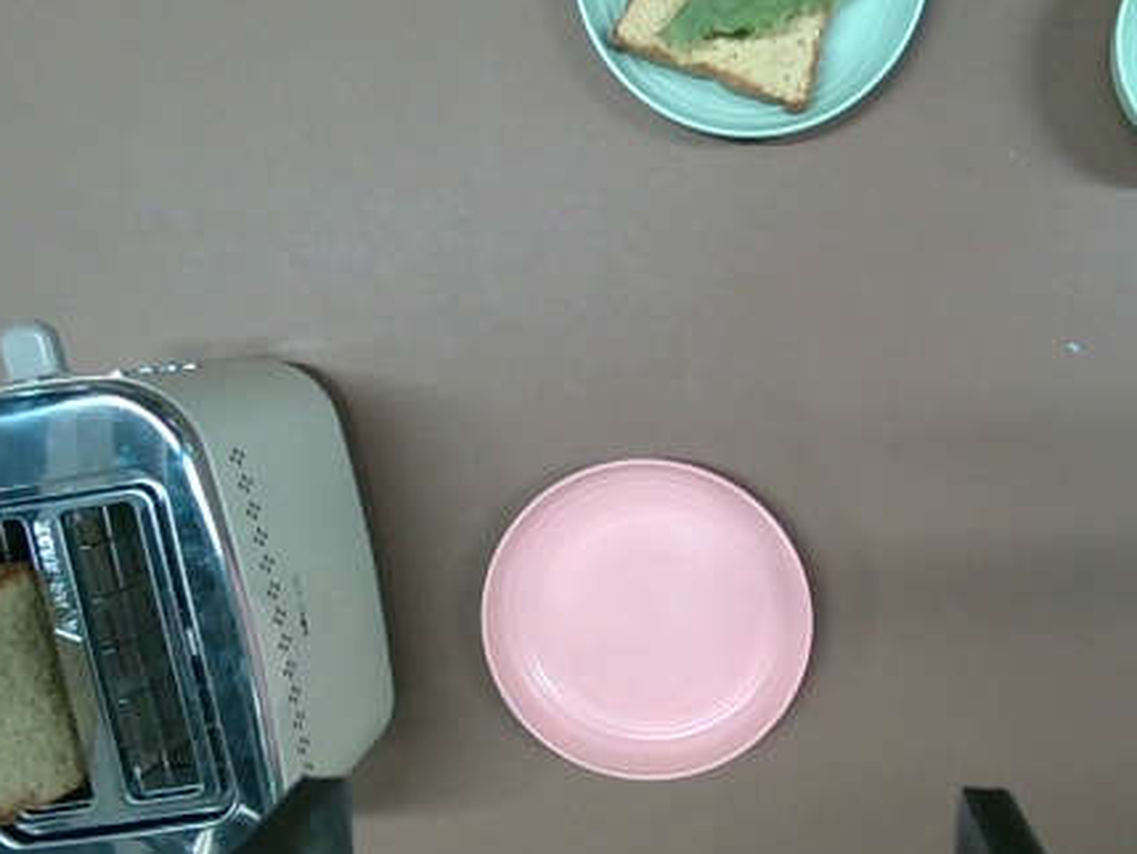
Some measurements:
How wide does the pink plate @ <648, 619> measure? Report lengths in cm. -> Something like 20.2 cm.
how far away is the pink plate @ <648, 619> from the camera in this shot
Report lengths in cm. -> 63.7 cm or so.
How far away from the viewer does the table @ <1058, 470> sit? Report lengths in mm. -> Estimated at 622 mm.
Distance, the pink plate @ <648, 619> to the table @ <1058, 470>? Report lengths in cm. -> I'd say 26.7 cm.
